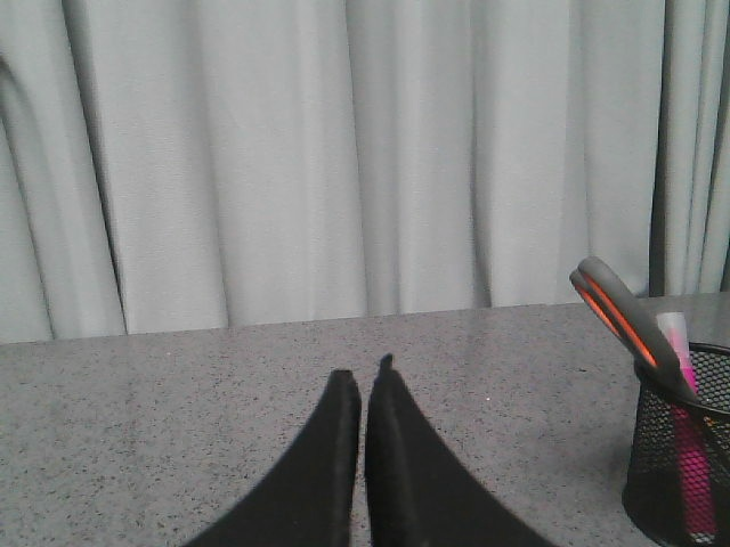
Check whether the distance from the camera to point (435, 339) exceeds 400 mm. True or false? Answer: True
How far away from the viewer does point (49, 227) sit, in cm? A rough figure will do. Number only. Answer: 55
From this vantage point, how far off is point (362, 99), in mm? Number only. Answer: 602
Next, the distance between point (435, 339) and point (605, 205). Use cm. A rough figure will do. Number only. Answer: 29
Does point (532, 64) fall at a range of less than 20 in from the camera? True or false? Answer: False
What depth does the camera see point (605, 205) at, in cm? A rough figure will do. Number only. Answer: 71
